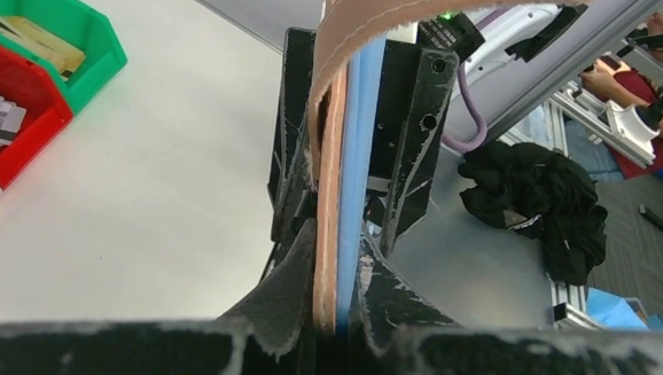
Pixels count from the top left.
* **depth to the spot at (661, 177):** 374.1 cm
* **depth at the spot at (199, 228):** 61.5 cm
* **the spot at (186, 312) range from camera:** 55.8 cm
* **which nearer the spot at (334, 313) vs the spot at (44, 122):** The spot at (334, 313)
* **the spot at (195, 311) camera depth:** 56.3 cm
